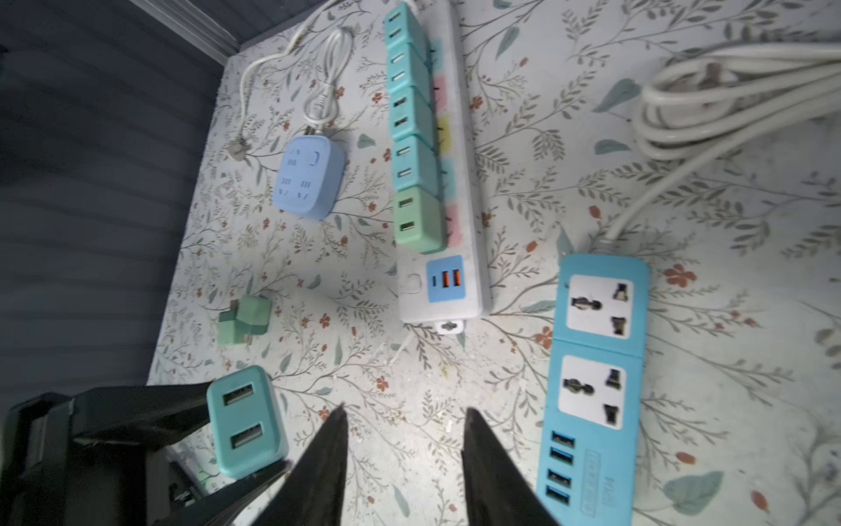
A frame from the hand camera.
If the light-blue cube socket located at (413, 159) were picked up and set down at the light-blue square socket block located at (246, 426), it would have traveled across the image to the left.
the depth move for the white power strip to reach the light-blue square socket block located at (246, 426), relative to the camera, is closer
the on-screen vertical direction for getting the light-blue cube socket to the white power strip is down
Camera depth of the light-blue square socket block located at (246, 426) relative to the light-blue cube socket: closer.
